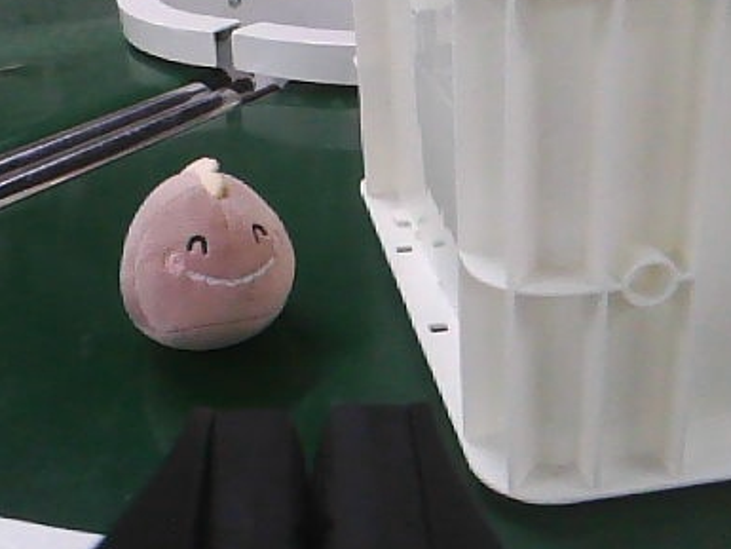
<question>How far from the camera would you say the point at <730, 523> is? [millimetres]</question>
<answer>319</answer>
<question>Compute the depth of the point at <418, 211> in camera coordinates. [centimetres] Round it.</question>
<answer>50</answer>
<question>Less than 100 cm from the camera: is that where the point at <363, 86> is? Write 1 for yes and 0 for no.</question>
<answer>1</answer>
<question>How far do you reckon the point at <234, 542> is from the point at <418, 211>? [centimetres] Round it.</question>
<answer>42</answer>
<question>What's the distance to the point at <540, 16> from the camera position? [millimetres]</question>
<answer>249</answer>
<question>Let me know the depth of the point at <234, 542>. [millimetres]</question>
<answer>87</answer>
